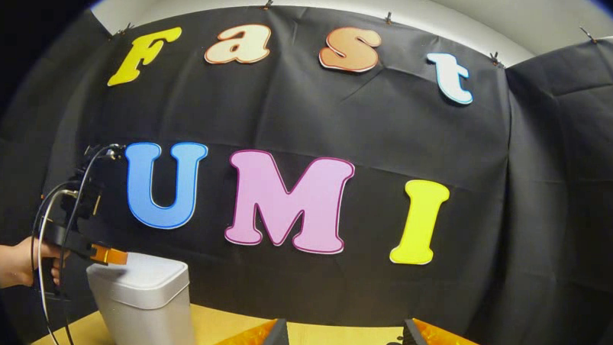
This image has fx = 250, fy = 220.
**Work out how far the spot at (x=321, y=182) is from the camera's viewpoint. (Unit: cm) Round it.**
71

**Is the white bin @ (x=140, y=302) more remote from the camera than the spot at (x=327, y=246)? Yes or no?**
No.

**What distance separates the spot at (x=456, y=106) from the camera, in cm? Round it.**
77

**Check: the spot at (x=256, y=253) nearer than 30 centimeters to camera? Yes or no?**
No.

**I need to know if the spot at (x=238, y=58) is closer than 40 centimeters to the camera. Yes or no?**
No.

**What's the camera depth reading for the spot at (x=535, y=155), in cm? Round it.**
64

